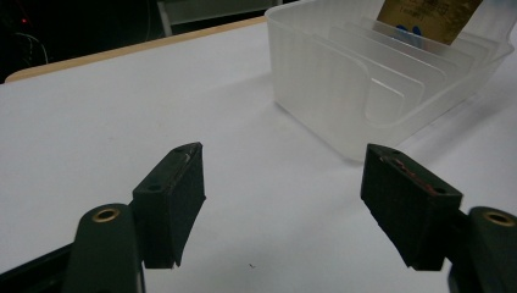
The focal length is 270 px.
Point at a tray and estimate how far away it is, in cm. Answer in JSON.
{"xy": [342, 92], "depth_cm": 19.6}
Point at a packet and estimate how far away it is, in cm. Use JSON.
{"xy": [426, 18], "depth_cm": 28.5}
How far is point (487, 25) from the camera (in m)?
0.279
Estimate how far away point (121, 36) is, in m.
1.388
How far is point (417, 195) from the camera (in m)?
0.072
